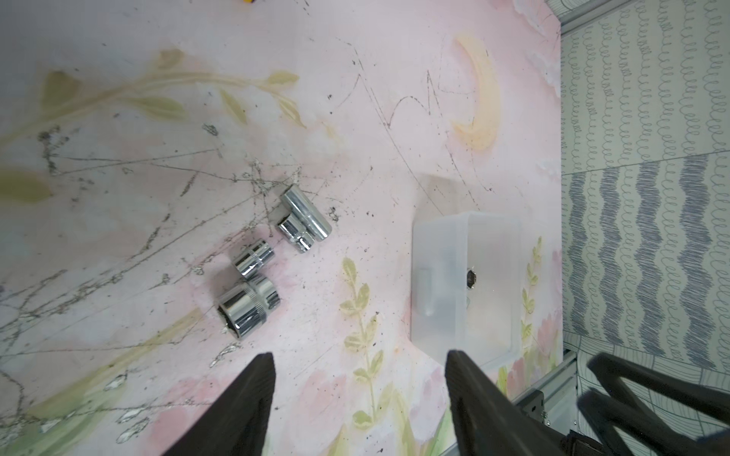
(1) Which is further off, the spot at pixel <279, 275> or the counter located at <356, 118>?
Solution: the counter located at <356, 118>
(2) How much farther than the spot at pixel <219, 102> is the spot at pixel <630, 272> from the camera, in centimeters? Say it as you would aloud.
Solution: thirty-five centimetres
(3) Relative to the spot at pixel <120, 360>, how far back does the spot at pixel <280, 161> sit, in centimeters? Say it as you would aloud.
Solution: six centimetres
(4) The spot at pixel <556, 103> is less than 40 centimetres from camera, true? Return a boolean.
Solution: false
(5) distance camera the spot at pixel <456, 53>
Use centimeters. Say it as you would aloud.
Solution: thirty-five centimetres
